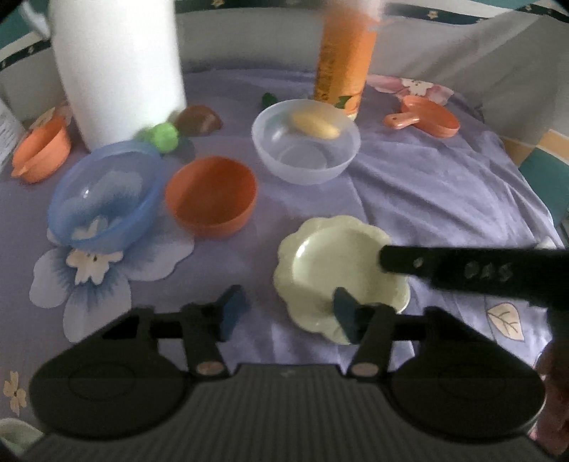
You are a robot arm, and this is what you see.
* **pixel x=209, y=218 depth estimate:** 0.194 m
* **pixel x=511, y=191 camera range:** 0.257 m
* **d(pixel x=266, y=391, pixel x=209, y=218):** 0.158 m
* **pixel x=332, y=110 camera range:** 0.231 m
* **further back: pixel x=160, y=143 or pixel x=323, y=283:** pixel x=160, y=143
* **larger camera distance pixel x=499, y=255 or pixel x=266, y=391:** pixel x=499, y=255
